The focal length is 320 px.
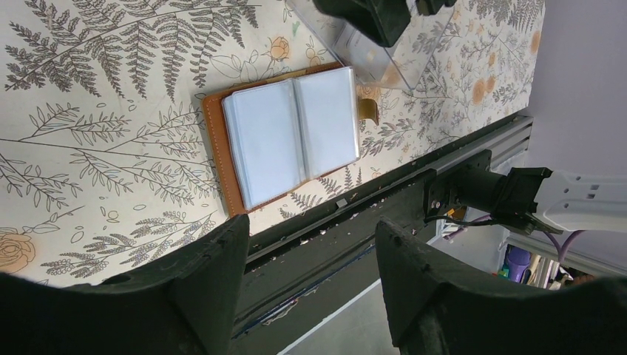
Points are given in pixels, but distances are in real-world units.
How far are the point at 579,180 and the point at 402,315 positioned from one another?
385 mm

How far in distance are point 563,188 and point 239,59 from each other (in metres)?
0.391

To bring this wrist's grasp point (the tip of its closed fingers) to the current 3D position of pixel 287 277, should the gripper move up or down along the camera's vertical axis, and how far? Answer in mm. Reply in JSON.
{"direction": "down", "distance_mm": 83}

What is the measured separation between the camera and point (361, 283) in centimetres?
41.7

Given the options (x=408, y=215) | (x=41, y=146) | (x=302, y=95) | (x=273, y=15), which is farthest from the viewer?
(x=408, y=215)

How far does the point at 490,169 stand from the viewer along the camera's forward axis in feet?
1.905

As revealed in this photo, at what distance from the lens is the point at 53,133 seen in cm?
18.1

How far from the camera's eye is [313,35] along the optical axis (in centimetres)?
27.6

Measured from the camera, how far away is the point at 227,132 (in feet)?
0.791

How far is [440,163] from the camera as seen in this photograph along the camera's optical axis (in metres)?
0.481

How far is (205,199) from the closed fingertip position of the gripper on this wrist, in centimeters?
13.3

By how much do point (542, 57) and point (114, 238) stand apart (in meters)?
0.771

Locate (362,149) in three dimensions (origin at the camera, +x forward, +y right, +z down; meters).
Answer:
(0.356, 0.053, -0.035)

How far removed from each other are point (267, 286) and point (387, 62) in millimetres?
269

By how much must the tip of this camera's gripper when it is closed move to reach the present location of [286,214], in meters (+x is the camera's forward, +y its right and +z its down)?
(0.160, -0.025, 0.014)

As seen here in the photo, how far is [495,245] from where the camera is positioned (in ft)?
2.424

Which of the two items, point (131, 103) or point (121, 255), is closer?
point (131, 103)

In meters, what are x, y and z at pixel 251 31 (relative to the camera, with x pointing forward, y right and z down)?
(0.240, -0.049, -0.113)

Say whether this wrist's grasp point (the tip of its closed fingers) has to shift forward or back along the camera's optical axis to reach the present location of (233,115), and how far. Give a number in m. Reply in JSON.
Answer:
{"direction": "forward", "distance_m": 0.084}

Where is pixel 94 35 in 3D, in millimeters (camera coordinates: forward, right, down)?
(181, -127, -84)

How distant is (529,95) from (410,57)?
428mm

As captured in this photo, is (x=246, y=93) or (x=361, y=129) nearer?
(x=246, y=93)

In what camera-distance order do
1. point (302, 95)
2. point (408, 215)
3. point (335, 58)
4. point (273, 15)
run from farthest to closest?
1. point (408, 215)
2. point (335, 58)
3. point (302, 95)
4. point (273, 15)

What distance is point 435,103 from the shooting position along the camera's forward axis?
1.405ft

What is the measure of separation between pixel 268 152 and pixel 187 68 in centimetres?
8.7

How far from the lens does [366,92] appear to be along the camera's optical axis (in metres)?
0.337
